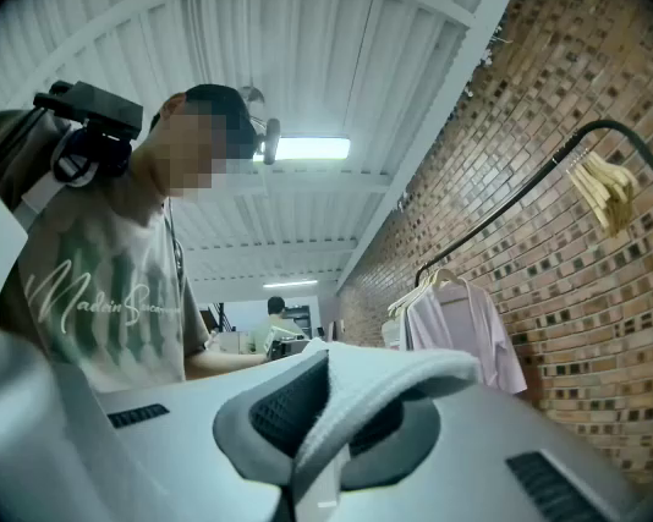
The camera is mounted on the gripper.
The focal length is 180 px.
Q: depth of the spot at (399, 213)
A: Estimated at 1.8 metres.
Q: How far is the spot at (287, 257) from me, looking through this camera?
A: The spot at (287, 257) sits about 3.5 metres away.
Q: What depth does the camera see the spot at (498, 225) at?
A: Looks like 0.8 metres.
Q: Let me know the depth of the spot at (462, 292).
A: It's about 0.7 metres away.
Q: farther from camera: the spot at (232, 235) or the spot at (410, 100)?
A: I'd go with the spot at (232, 235).
Q: Based on this photo, what's the distance between the spot at (399, 213) and the spot at (415, 171)?
A: Somewhere around 0.5 metres.
Q: Roughly how far is the spot at (232, 235) from the spot at (410, 100) in the actual scene?
A: approx 2.9 metres
